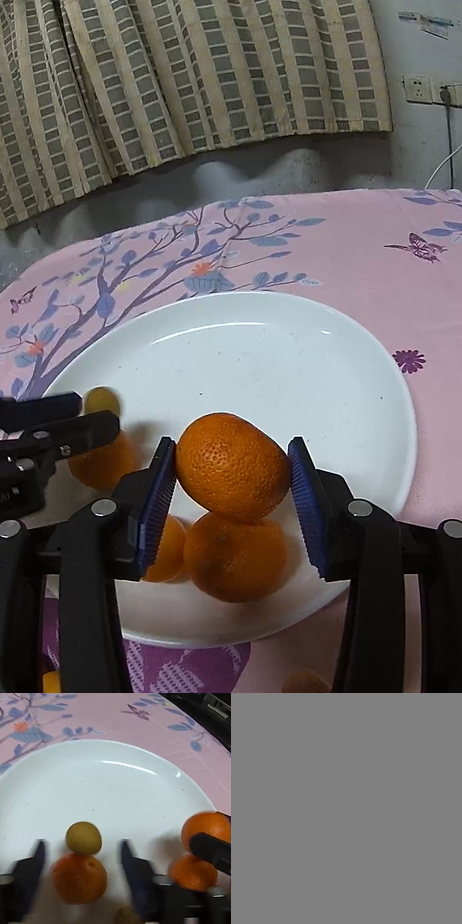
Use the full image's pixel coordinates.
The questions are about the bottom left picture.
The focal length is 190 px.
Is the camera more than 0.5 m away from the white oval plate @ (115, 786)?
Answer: No.
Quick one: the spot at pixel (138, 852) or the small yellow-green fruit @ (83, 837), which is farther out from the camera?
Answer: The spot at pixel (138, 852).
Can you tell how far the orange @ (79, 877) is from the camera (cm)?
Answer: Around 12.3 cm.
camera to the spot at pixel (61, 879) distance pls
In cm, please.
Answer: Around 12.0 cm.
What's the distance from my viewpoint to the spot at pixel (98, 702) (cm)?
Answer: Around 38.4 cm.
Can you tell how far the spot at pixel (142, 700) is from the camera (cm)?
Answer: Around 44.5 cm.
